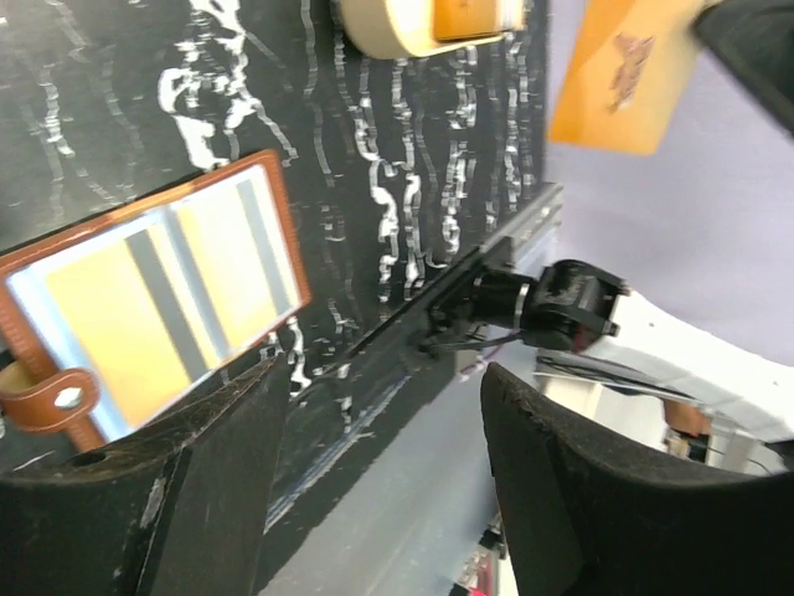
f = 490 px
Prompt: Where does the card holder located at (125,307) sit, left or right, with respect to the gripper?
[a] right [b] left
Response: b

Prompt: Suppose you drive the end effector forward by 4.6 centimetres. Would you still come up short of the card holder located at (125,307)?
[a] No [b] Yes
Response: b

